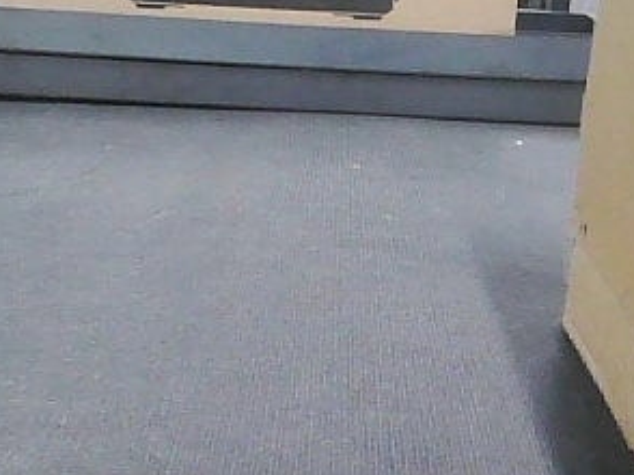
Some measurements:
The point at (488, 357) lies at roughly 0.516m from the camera.
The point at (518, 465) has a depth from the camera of 0.425m.
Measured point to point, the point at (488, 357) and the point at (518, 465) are 0.097m apart.
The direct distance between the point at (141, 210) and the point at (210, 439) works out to 0.293m.
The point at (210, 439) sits 0.433m from the camera.
